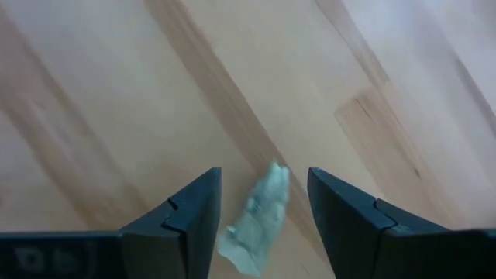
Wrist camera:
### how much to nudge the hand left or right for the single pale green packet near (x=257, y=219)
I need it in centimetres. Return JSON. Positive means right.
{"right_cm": -0.5}

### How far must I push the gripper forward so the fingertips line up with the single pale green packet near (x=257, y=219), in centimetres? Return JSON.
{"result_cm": 1.0}

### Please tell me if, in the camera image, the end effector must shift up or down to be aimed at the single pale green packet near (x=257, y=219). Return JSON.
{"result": "down"}

